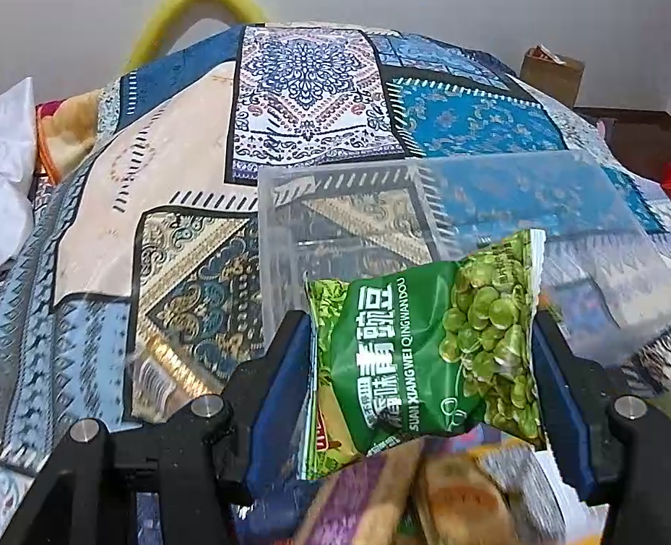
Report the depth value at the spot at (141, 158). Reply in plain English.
Roughly 0.405 metres.
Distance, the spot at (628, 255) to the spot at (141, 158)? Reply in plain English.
The distance is about 0.473 metres.
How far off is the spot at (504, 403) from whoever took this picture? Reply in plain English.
0.099 metres or so.
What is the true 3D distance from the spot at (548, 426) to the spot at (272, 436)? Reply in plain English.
roughly 0.058 metres
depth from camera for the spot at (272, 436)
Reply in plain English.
Maybe 0.084 metres.
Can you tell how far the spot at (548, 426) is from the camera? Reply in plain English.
Maybe 0.085 metres.
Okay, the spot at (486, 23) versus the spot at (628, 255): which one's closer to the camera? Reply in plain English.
The spot at (628, 255).
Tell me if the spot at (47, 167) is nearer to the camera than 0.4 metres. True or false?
False.
